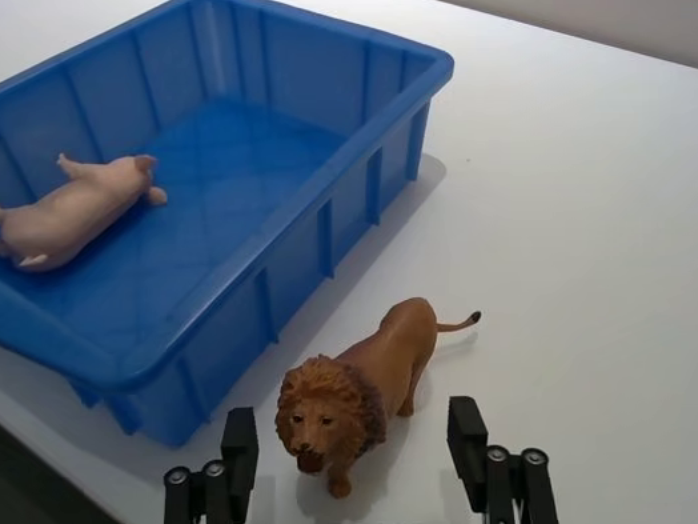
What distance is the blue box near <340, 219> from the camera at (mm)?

around 249 millimeters

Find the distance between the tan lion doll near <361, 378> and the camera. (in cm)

around 15.9 centimeters

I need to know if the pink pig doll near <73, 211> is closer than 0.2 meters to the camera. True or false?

false

